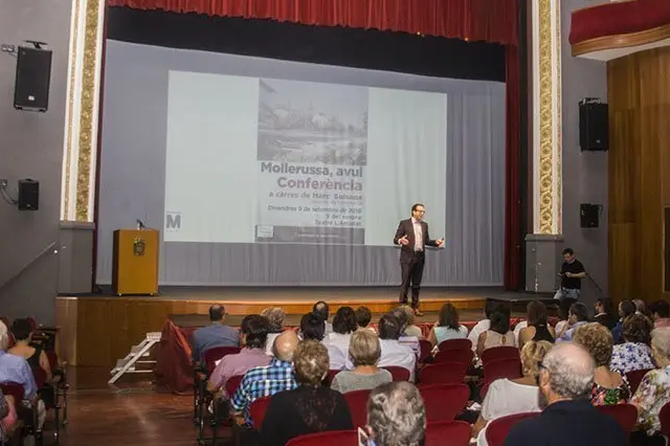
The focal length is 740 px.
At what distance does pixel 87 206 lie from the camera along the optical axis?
29.3 feet

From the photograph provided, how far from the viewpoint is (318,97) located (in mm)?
11871

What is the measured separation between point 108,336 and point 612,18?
7.83 metres

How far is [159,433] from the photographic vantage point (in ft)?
17.6

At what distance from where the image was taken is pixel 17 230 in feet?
27.9

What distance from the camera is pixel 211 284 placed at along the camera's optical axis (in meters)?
11.3

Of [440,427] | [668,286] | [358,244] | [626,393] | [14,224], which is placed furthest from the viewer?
[358,244]

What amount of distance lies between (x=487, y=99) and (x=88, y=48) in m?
7.09

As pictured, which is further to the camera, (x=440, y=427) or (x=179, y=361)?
(x=179, y=361)

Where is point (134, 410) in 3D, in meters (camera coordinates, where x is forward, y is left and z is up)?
(6.15, 1.66, -1.55)

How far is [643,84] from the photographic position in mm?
10451

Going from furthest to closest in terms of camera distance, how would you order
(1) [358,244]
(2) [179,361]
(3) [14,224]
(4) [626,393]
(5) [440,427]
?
1. (1) [358,244]
2. (3) [14,224]
3. (2) [179,361]
4. (4) [626,393]
5. (5) [440,427]

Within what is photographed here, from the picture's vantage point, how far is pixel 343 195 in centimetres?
1188

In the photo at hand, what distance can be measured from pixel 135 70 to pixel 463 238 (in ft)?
20.4

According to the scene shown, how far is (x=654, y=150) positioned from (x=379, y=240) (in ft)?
14.4

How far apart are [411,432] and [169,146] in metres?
9.51

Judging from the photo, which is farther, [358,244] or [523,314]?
[358,244]

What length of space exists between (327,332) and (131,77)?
262 inches

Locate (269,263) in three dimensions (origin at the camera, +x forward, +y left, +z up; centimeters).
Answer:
(1171, 103, -64)

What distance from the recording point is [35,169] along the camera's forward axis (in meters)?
8.63

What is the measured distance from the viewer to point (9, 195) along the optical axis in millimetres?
8496

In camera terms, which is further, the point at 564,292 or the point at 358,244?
the point at 358,244

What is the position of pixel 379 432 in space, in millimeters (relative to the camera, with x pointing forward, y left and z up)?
(2049, -122, -576)
